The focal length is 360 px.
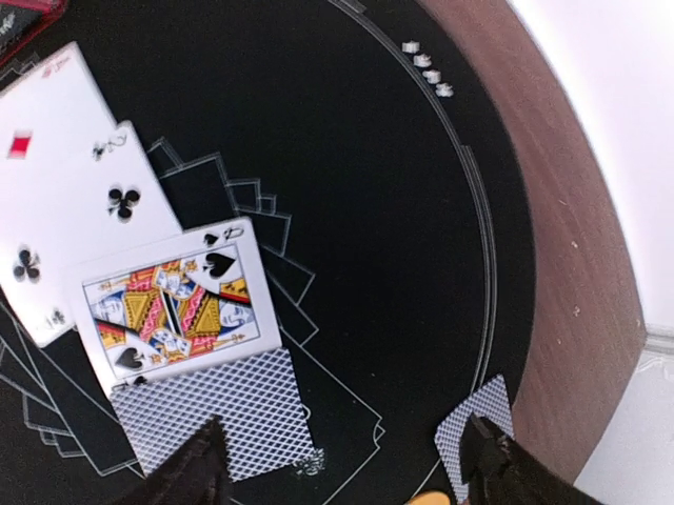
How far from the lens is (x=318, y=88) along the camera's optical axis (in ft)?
0.534

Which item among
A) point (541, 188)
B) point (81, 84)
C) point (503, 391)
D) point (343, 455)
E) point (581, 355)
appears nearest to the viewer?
point (81, 84)

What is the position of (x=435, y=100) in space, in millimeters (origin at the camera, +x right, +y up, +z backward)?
(55, 87, -192)

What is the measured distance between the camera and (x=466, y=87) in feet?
0.666

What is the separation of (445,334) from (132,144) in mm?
187

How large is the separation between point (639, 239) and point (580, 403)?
205 mm

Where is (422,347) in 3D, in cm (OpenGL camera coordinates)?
(4.5, -5.4, -19.0)

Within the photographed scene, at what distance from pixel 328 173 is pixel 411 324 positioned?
0.295ft

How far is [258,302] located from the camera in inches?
5.94

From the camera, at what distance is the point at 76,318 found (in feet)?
0.385

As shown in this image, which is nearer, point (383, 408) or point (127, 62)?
point (127, 62)

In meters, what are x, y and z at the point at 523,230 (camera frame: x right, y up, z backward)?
(0.125, 0.013, -0.225)

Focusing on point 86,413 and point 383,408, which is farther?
point 383,408

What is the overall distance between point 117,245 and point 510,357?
0.793ft

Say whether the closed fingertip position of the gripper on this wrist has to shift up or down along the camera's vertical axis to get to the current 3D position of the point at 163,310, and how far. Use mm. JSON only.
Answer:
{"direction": "up", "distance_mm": 29}

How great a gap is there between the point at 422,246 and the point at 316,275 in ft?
0.202

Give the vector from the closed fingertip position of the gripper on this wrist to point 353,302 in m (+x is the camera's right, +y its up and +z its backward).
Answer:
(0.004, 0.029, -0.080)

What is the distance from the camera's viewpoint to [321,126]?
16.4 cm

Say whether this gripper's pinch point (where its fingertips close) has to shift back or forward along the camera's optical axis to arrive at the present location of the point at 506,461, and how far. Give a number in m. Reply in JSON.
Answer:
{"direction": "back", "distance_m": 0.023}

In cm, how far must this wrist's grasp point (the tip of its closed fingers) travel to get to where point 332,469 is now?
10.1

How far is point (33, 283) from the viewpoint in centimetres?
11.0

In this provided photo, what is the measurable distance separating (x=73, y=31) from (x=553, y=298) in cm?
35.0

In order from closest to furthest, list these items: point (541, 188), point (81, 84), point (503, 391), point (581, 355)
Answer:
point (81, 84) → point (503, 391) → point (541, 188) → point (581, 355)

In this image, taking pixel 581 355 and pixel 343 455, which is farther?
pixel 581 355

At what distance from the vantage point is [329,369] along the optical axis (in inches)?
6.59

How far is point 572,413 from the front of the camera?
10.87 inches

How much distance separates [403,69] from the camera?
183 millimetres
